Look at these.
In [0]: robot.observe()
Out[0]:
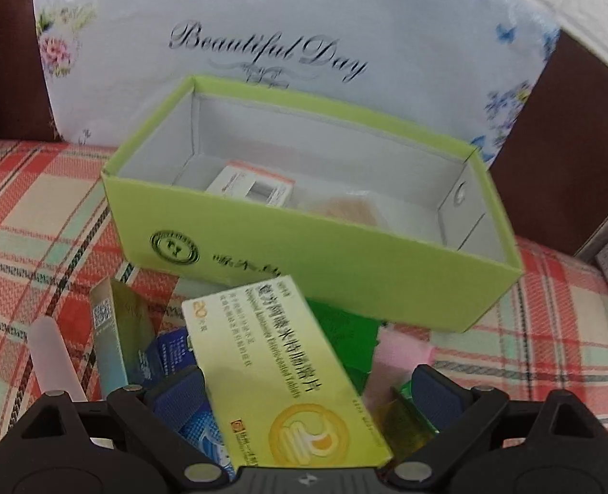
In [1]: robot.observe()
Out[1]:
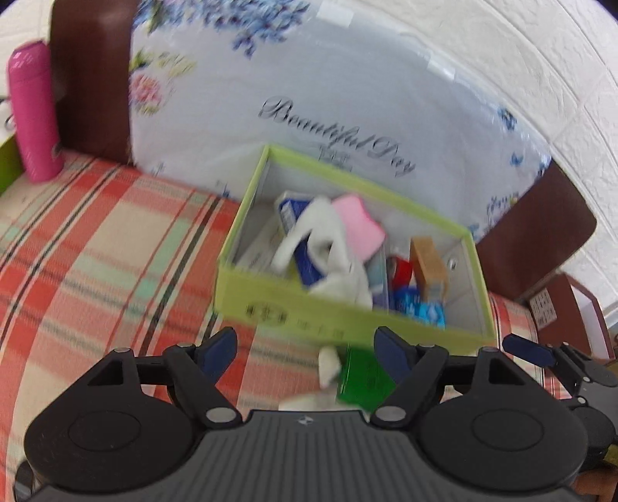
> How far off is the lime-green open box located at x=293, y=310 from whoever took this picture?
22.2 cm
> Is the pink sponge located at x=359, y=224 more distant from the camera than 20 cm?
yes
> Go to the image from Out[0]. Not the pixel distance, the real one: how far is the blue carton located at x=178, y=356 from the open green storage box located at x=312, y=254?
9.9 cm
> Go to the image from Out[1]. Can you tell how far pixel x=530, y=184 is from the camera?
25.9 cm
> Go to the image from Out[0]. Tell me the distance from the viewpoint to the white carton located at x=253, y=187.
29.6 cm
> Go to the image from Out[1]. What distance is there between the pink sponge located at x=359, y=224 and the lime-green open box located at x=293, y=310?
12.3 cm
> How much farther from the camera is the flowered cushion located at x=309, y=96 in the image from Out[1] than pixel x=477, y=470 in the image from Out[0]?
18.3 cm
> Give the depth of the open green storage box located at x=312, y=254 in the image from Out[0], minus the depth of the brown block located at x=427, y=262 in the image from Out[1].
-6.5 cm
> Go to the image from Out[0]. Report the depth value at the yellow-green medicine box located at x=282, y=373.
15.5 cm
